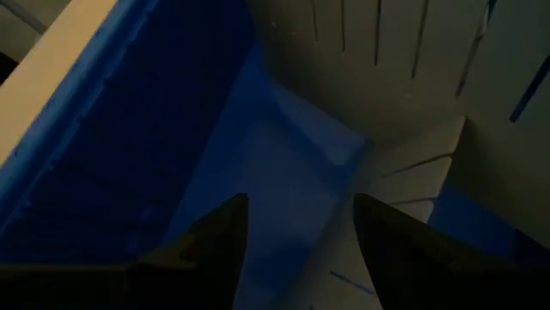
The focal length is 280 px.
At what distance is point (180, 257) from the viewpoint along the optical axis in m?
0.06

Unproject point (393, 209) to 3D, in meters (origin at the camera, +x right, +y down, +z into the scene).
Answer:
(0.037, 0.017, 0.088)

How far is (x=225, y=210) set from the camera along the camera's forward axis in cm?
8.6

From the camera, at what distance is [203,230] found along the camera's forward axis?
72 mm

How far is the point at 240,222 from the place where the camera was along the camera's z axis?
8.9cm

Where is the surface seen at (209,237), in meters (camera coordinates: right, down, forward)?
(-0.017, 0.020, 0.069)

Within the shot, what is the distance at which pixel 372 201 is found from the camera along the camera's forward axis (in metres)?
0.09

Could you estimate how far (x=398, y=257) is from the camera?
2.91 inches

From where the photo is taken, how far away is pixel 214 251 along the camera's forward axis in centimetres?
6.5

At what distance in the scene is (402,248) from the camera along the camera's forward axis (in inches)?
2.83

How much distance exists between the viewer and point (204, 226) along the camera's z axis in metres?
0.07
